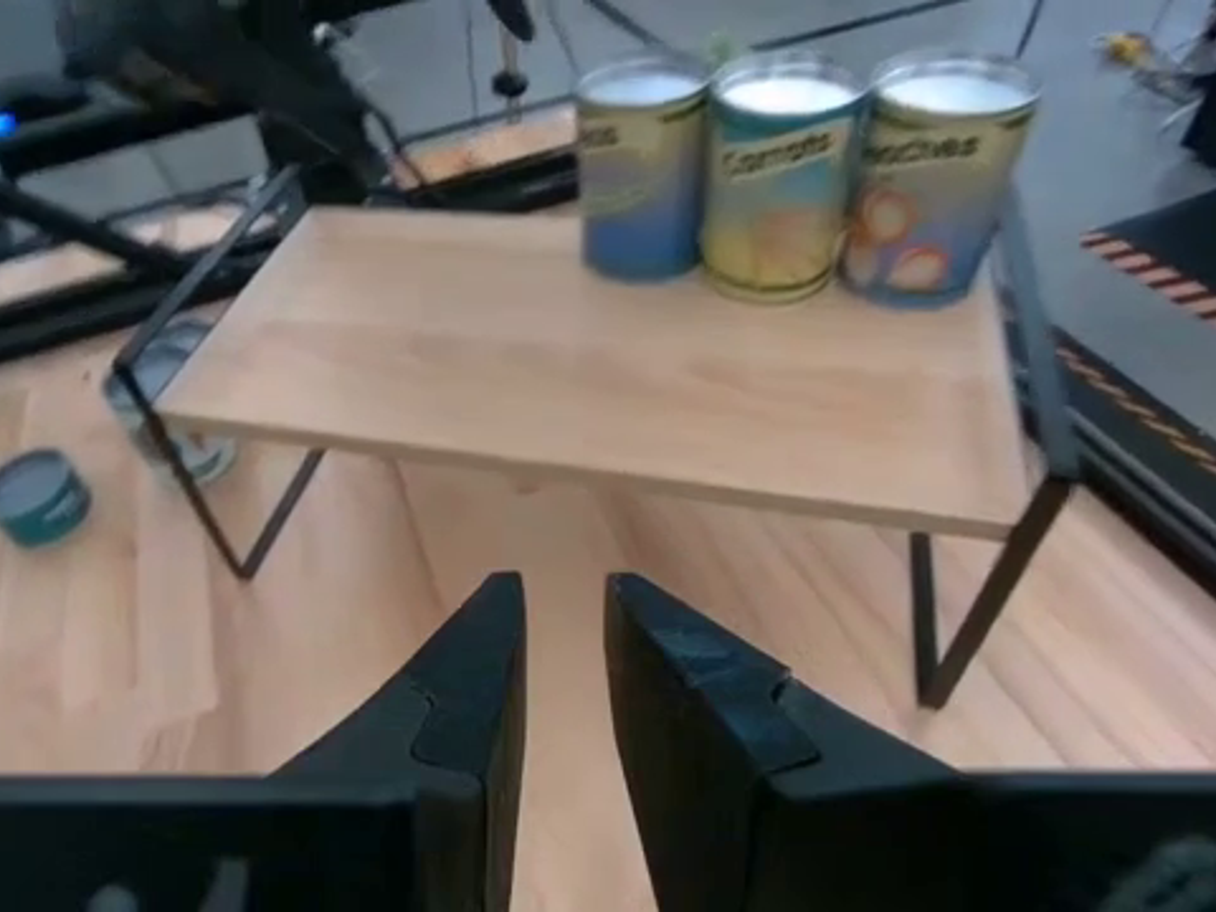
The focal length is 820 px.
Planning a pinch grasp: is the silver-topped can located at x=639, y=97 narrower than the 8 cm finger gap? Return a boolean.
True
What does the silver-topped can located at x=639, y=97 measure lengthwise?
10.7 cm.
